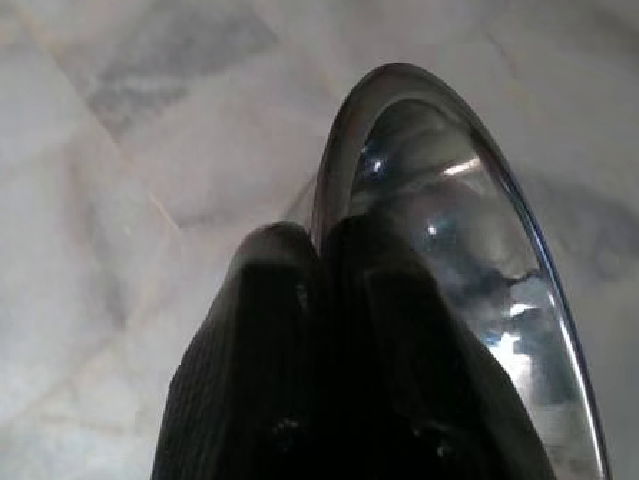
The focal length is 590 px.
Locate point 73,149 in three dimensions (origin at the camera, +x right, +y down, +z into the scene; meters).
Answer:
(-0.329, -0.120, 0.751)

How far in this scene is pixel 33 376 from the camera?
2.298ft

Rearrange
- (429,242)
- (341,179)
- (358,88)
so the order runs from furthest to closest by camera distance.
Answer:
(429,242), (358,88), (341,179)

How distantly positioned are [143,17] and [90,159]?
0.702 ft

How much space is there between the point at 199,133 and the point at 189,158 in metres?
0.04

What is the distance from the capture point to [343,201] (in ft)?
0.33

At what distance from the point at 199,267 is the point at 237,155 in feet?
0.48

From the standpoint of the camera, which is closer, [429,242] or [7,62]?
[429,242]

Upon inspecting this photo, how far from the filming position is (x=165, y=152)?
735mm

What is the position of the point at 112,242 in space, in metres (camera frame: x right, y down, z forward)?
(-0.262, 0.004, 0.721)

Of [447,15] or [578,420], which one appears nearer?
[578,420]

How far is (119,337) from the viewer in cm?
69.9

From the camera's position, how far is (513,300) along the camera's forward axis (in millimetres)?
208

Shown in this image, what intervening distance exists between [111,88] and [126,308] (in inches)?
11.80

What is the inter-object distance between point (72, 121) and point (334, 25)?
1.238 ft

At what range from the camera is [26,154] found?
75.9 cm

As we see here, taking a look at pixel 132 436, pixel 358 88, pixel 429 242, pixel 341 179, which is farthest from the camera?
pixel 132 436

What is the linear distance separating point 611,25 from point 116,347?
782 mm

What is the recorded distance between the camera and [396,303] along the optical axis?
69 millimetres

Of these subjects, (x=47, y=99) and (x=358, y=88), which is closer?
(x=358, y=88)

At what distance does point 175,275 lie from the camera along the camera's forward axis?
0.70 meters

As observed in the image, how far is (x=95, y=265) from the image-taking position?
2.355ft

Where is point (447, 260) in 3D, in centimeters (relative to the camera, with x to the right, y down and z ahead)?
(4.3, 0.7, 20.0)
